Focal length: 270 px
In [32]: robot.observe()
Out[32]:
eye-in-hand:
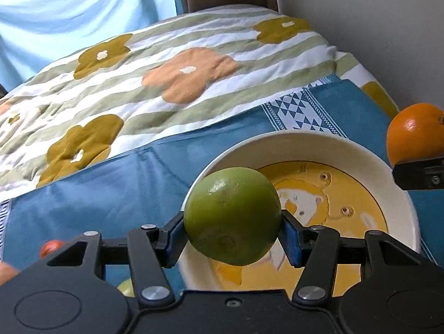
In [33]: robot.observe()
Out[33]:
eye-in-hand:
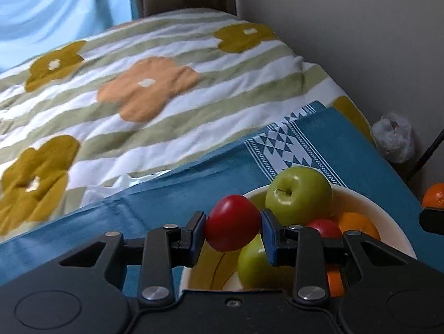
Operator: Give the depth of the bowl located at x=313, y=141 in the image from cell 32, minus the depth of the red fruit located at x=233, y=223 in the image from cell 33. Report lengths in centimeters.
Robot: 12.2 centimetres.
